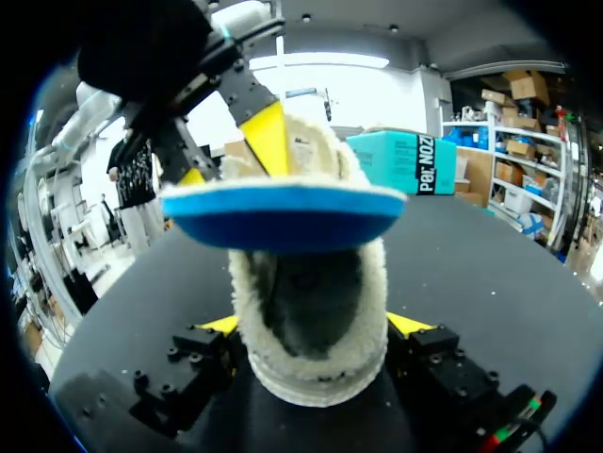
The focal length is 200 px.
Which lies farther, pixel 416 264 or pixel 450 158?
pixel 450 158

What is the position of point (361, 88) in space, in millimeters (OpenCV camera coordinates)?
(824, -2667, 2625)

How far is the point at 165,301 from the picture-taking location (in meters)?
0.14

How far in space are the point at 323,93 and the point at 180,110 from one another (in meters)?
1.91

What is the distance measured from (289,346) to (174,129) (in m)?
0.12

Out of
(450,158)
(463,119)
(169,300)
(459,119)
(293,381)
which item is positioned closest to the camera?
(293,381)

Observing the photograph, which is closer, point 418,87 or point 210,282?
point 210,282

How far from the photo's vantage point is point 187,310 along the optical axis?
0.13 m

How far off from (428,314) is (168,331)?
19.7 centimetres

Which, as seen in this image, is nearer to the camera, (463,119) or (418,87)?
(463,119)

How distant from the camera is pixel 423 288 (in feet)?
0.47

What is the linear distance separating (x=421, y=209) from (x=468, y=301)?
0.801ft

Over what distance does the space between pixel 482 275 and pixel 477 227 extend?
152mm

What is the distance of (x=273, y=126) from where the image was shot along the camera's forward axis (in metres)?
0.07

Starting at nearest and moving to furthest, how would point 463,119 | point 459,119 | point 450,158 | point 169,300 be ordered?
point 169,300, point 450,158, point 463,119, point 459,119

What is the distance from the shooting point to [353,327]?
64 mm

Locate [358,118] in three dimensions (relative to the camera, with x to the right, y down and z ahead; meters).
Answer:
(0.758, -2.092, 2.853)

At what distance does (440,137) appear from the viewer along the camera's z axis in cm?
284.1

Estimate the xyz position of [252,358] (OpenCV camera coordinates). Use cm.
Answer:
(-2.6, 4.9, 7.0)

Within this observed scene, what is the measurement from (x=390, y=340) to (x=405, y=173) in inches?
16.08

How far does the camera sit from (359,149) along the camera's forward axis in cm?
53.7

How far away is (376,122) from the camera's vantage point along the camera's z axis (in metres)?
2.91

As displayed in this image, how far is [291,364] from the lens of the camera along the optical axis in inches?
2.20
